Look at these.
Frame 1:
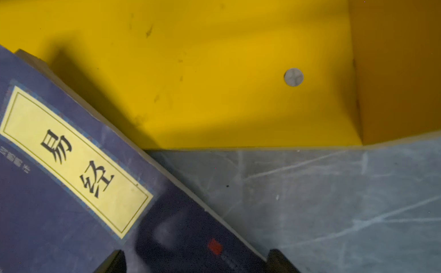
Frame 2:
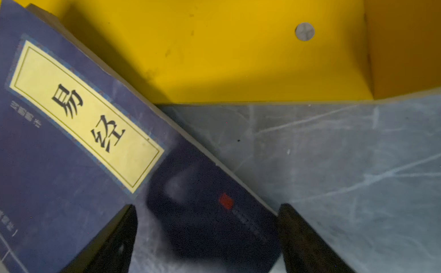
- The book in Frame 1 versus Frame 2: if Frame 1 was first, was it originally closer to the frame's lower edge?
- yes
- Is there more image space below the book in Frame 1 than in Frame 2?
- no
